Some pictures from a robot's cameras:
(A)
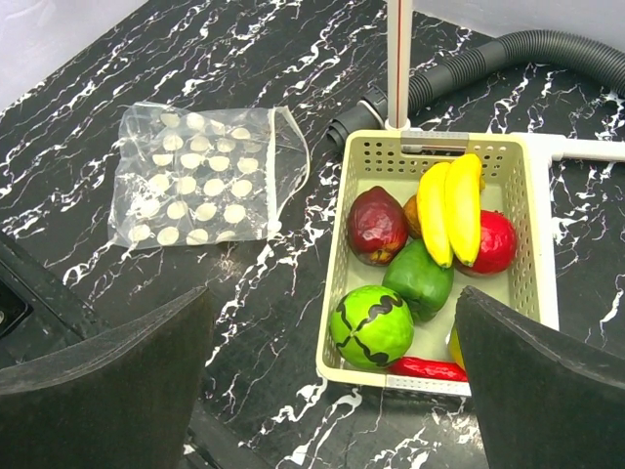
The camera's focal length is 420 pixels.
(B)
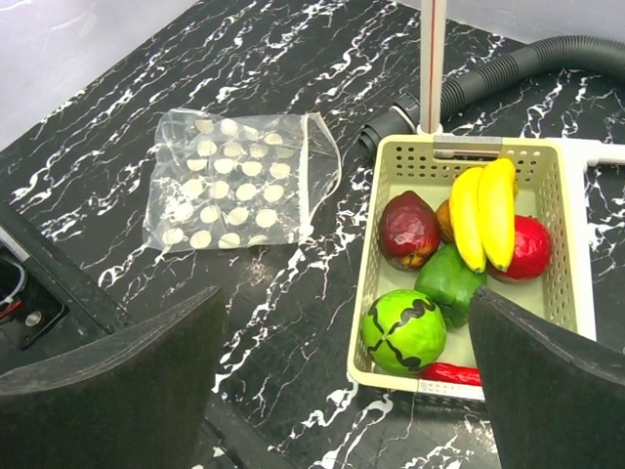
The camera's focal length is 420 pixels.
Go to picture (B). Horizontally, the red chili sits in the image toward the right.
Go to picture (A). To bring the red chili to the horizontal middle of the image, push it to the left.
